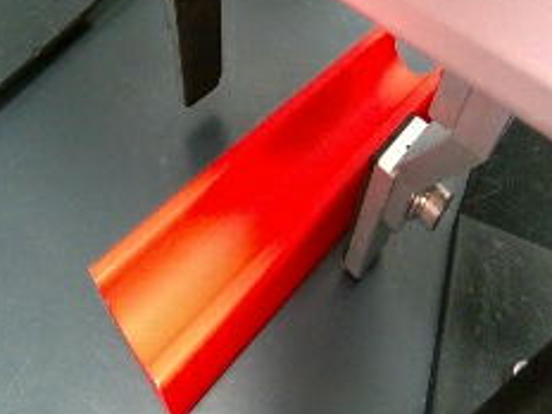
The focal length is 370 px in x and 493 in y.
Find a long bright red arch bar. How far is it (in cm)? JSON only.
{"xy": [196, 281], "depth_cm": 11.8}
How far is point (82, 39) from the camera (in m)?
0.21
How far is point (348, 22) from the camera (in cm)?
21.3
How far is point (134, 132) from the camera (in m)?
0.17
